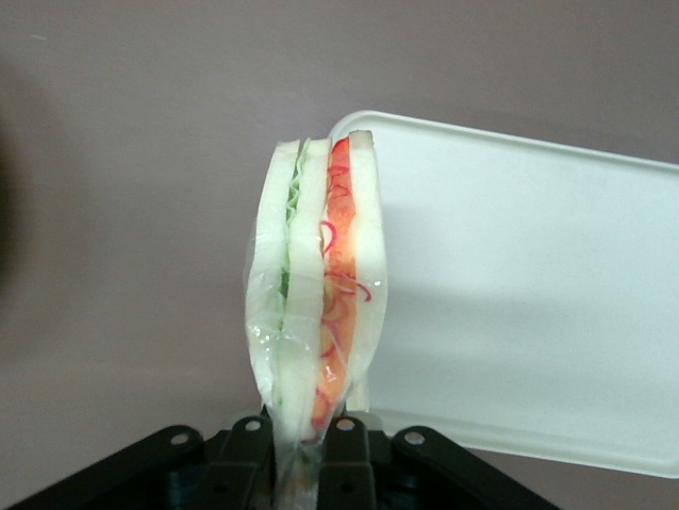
camera depth of pixel (x=213, y=67) ... 330 millimetres.
sensor-to-pixel (x=585, y=318) distance ... 352 millimetres.
depth of pixel (x=507, y=380) ... 358 millimetres.
closest between pixel (x=355, y=246) and pixel (x=507, y=79) ... Pixel (x=355, y=246).
depth at pixel (x=116, y=83) ... 332 millimetres.
camera range to pixel (x=444, y=373) ... 356 millimetres.
real distance pixel (x=444, y=373) to pixel (x=585, y=318) ... 131 millimetres.
